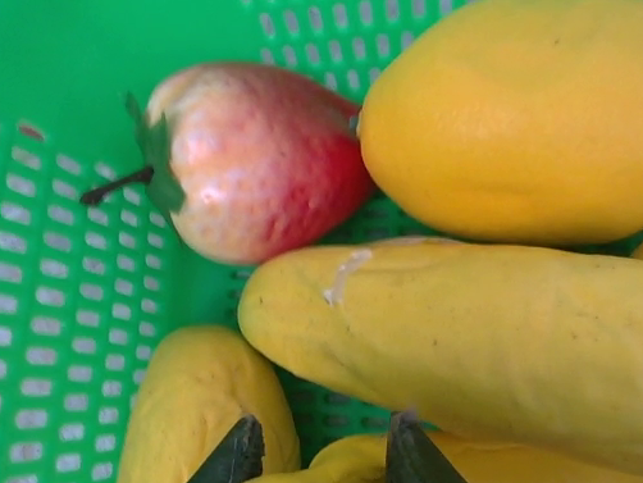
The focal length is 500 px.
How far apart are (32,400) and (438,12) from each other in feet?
0.490

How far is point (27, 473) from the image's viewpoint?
117 millimetres

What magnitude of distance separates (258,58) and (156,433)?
4.50 inches

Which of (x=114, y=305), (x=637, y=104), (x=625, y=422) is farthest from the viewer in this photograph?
(x=114, y=305)

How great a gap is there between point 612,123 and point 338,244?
0.088 meters

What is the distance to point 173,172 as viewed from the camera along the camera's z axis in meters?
0.128

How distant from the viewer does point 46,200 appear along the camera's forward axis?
0.422 ft

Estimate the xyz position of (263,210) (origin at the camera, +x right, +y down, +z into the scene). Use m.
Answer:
(-0.015, -0.008, 0.131)

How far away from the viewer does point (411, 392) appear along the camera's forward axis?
4.08 inches

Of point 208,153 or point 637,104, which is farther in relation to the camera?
point 208,153

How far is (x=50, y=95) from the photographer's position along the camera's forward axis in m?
0.126

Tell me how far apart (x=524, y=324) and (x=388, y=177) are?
5.6cm

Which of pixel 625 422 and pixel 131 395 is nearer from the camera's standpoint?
pixel 625 422

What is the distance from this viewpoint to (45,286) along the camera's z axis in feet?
0.415

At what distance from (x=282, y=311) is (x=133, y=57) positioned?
3.19 inches

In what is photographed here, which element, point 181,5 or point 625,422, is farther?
point 181,5

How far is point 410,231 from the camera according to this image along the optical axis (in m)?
0.164

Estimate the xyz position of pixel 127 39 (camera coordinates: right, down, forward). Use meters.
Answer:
(-0.052, -0.054, 0.134)

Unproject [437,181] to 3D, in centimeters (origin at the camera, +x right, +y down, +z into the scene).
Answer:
(2.8, -1.4, 12.1)

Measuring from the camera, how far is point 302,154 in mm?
134

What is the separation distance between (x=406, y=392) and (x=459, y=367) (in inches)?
0.58

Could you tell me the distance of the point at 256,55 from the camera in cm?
15.9

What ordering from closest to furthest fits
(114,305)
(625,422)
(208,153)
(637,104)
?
(625,422) → (637,104) → (208,153) → (114,305)
